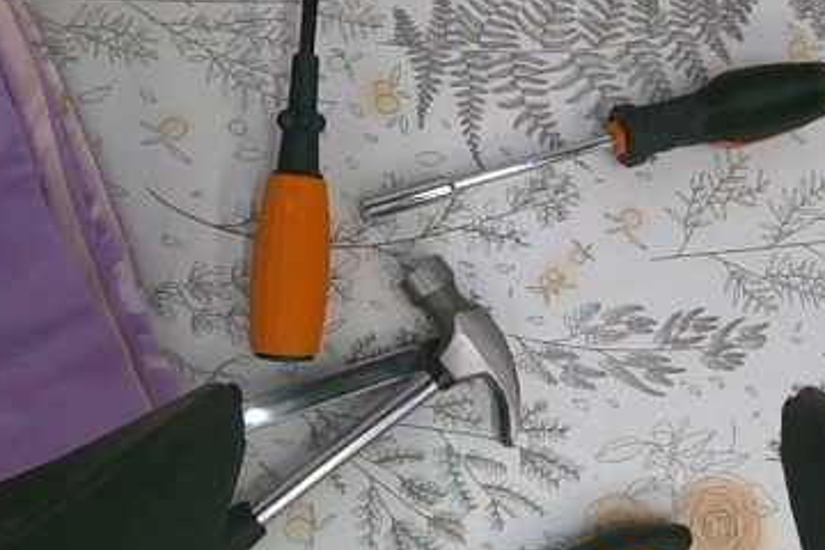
<question>Pushed sideways the short way to the frame's border, which border does the orange-handled screwdriver @ <287, 280> hit, left or right? Return JSON.</question>
<answer>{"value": "left"}</answer>
<question>In the camera image, which way should you not move to go from the orange-handled screwdriver @ <287, 280> toward the black-handled screwdriver @ <745, 106>, right or left? Return JSON.</question>
<answer>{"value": "left"}</answer>
<question>Say the black-handled screwdriver @ <745, 106> is blown leftward. Does it drift toward the middle or the edge of the image? Return JSON.</question>
<answer>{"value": "the middle"}</answer>
